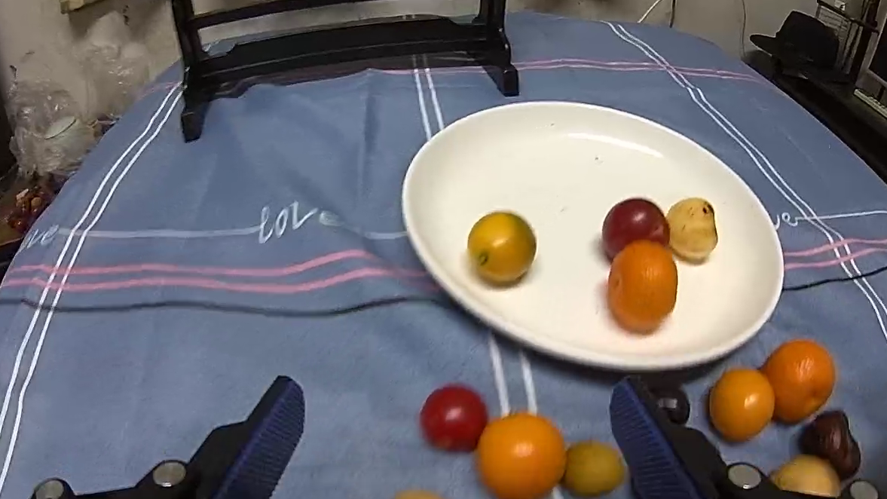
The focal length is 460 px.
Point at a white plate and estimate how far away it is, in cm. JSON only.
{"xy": [577, 142], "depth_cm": 36.9}
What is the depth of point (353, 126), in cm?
39.2
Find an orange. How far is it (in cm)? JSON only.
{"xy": [521, 454], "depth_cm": 16.8}
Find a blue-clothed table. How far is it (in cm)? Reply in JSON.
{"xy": [230, 322], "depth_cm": 24.2}
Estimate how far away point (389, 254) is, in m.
0.285
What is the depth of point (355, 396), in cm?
21.6
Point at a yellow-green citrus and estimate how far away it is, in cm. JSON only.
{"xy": [502, 247], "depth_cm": 24.4}
